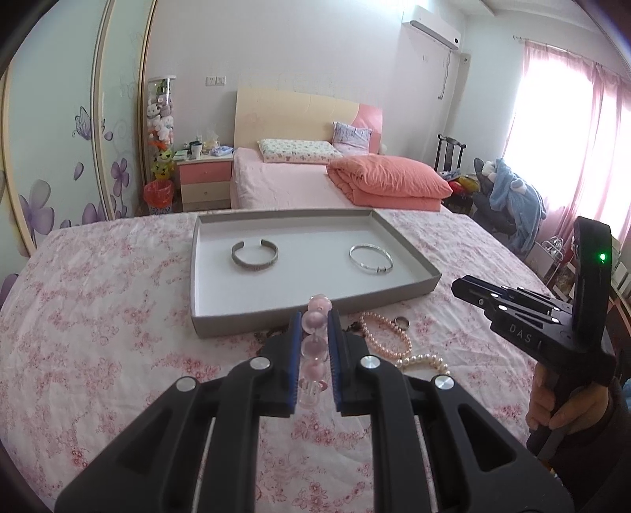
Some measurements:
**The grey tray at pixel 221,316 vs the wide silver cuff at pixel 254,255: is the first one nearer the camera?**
yes

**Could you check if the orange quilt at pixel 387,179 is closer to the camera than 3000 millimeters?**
yes

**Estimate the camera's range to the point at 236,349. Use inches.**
The camera is 8.8 inches from the point at 236,349.

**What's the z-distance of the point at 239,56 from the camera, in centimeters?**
About 149.2 centimeters from the camera.

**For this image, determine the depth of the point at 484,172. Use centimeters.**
171.2 centimeters from the camera.

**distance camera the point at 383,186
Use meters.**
About 1.260 meters.

